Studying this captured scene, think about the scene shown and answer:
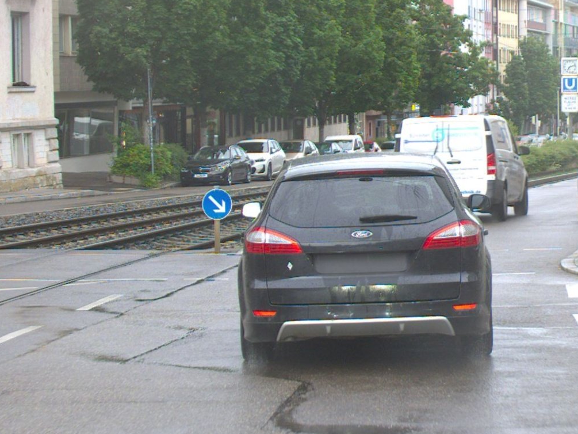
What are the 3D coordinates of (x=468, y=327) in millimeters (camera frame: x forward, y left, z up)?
(12987, -1185, -728)

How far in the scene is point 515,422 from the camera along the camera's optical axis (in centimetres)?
1123

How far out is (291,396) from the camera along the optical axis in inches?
500

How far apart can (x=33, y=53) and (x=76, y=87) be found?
12.6m

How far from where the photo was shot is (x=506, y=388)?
12.9 metres

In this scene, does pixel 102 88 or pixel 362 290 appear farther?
pixel 102 88

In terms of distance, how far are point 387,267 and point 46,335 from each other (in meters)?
4.56

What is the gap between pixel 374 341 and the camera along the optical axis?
42.6 feet

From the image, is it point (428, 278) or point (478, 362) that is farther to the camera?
point (478, 362)

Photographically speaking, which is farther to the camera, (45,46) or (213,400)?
(45,46)

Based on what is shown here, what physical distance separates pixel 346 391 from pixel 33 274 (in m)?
10.8

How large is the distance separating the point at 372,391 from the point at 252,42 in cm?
6514

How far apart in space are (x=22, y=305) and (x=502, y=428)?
29.8ft

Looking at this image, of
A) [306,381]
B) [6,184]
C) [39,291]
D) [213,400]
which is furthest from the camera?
[6,184]

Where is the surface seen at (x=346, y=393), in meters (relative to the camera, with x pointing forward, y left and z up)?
(12.88, -0.38, -1.15)

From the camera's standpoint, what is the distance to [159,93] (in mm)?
70634

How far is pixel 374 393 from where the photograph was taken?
12.5m

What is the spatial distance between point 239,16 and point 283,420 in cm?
6127

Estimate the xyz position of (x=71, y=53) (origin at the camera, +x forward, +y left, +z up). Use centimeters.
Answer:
(6309, 695, 516)

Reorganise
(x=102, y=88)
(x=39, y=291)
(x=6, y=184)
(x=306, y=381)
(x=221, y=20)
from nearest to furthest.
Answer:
(x=306, y=381) → (x=39, y=291) → (x=6, y=184) → (x=221, y=20) → (x=102, y=88)

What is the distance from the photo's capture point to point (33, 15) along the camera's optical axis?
2407 inches

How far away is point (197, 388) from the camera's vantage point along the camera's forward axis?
1283 centimetres

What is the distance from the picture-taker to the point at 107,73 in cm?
7065
